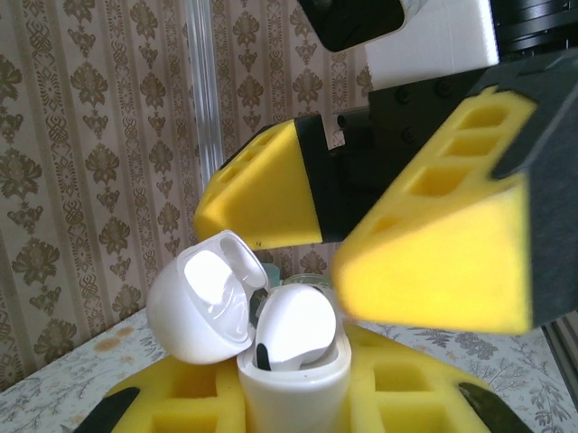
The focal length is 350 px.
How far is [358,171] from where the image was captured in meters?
0.162

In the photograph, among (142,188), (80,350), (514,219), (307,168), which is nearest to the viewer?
(514,219)

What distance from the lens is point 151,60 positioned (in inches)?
28.18

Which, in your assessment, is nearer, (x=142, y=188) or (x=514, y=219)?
(x=514, y=219)

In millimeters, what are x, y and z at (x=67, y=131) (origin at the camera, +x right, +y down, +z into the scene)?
(-368, -141, 570)

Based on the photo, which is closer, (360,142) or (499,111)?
(499,111)

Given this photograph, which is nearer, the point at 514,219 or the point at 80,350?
the point at 514,219

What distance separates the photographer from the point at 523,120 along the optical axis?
71 millimetres

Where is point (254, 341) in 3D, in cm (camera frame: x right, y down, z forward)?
(-0.7, 2.3, 6.4)

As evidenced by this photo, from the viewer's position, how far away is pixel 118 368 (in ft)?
1.721

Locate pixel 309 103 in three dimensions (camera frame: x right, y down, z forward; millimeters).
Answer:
(37, -245, 757)

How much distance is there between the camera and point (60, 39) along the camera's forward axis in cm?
55.3

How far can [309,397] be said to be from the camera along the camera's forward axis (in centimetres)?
5.5

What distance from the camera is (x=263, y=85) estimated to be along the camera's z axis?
792 mm

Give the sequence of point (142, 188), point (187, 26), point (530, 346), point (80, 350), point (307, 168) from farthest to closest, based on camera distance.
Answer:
point (187, 26), point (142, 188), point (80, 350), point (530, 346), point (307, 168)

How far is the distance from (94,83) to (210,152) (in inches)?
12.09

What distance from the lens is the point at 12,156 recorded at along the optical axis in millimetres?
501

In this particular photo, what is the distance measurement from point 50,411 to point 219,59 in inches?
29.07

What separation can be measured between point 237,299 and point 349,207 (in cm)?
11.3

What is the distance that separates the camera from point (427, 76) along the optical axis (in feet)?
0.402

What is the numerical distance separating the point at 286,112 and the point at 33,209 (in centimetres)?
50.9

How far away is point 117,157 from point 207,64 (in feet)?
1.062

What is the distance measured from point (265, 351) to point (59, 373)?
2.008ft
